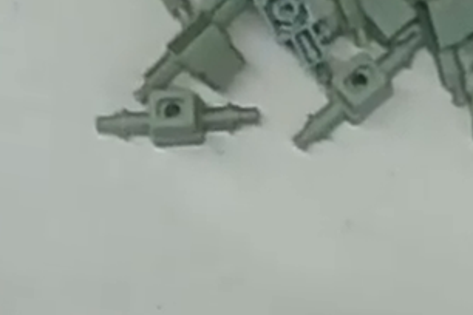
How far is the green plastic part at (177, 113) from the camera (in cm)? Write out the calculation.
Opposite edges: (96, 122), (258, 111)
Real size: about 6.9 cm
Size in the image = sqrt((258 - 96)^2 + (122 - 111)^2) = 162 px
Focal length: about 1160 px
Depth = focal length * real size / size in the image = 1160 * 6.9 / 162 = 49.4 cm
